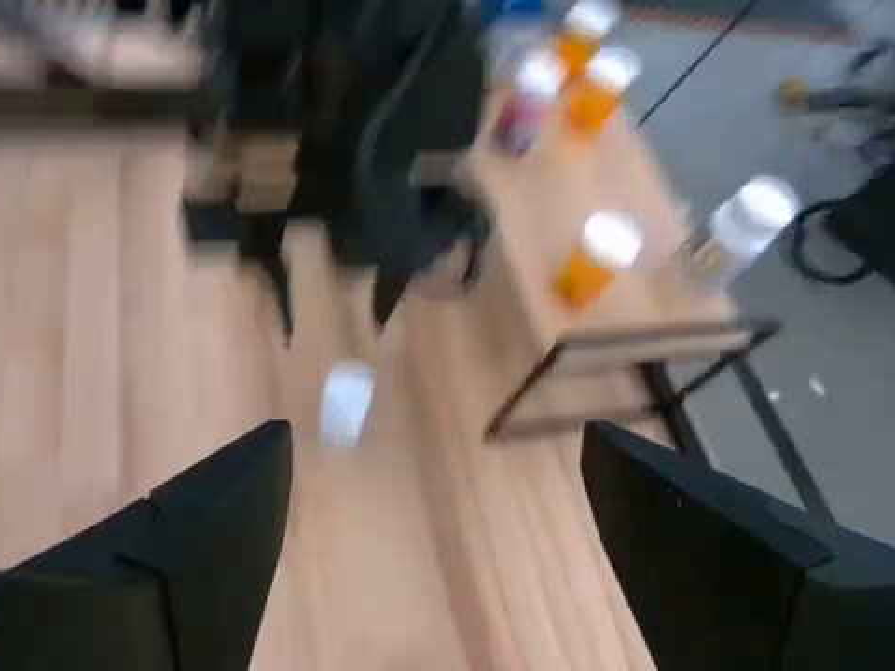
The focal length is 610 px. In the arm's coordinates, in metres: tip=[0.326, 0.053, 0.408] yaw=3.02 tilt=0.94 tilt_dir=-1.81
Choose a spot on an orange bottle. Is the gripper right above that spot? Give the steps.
Orange bottle: at (605, 254)
Going straight down, the gripper lands at: (311, 657)
Gap right in the image ~ 0.181 m
Gap up in the image ~ 0.242 m
Image right, in the arm's axes = (cos(yaw), sin(yaw)) = (cos(3.02), sin(3.02)) = (-0.993, 0.121)
Image up, in the arm's axes = (-sin(yaw), cos(yaw)) = (-0.121, -0.993)
Move = gap right * image right + gap up * image up = 0.181 * (-0.993, 0.121) + 0.242 * (-0.121, -0.993) = (-0.209, -0.218) m
Target = tip + move = (0.326, 0.053) + (-0.209, -0.218) = (0.117, -0.165) m
Length of the move = sqrt((-0.209)**2 + (-0.218)**2) = 0.302 m
Lined up (within 0.02 m)? 0.302 >= 0.02, so no
